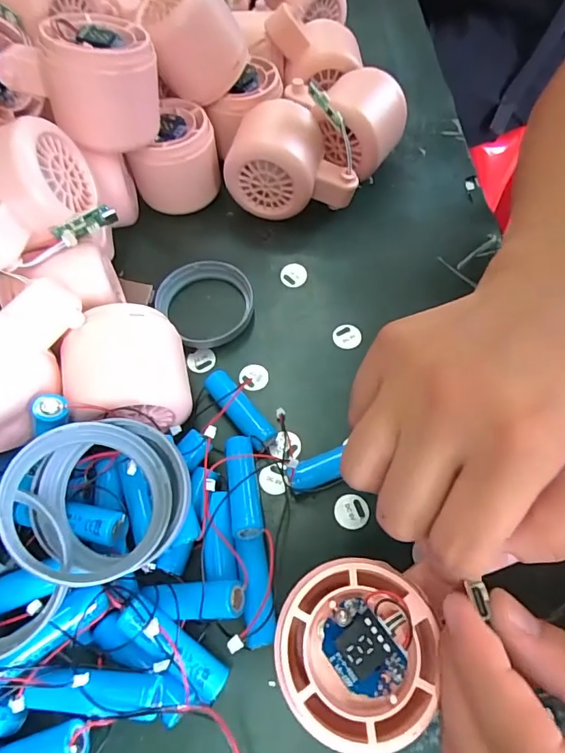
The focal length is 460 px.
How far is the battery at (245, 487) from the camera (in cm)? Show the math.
Edge pixels: (236, 436), (249, 538)
Physical size: about 5.0 cm
Size in pixels = sqrt((249 - 236)^2 + (538 - 436)^2) = 103 px
Depth = focal length * physical size / size in pixels = 460 * 5.0 / 103 = 22.3 cm
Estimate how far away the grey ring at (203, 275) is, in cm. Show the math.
Edge pixels: (153, 304), (254, 304)
Physical size: about 6.2 cm
Size in pixels = 254 - 153 = 101 px
Depth = focal length * physical size / size in pixels = 460 * 6.2 / 101 = 28.2 cm
